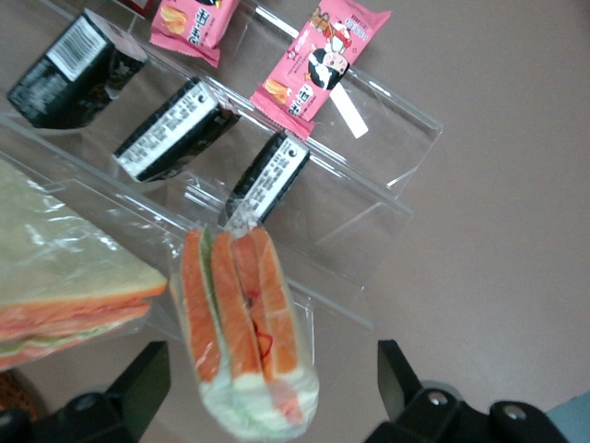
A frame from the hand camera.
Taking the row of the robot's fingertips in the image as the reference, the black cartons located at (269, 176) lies above it.
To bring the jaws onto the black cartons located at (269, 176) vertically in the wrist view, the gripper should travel 2.8 inches up.
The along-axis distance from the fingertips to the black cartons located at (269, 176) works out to 3.1 inches.
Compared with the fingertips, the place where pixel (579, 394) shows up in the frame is lower.
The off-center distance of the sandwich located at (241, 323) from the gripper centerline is 0.6 inches left.
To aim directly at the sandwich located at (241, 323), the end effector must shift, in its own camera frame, up.
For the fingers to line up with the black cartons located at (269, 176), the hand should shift 0.4 inches left.
